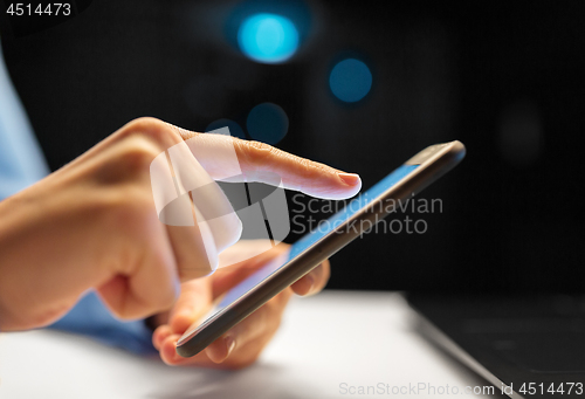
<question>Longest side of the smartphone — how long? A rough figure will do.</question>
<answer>Approx. 14 centimeters.</answer>
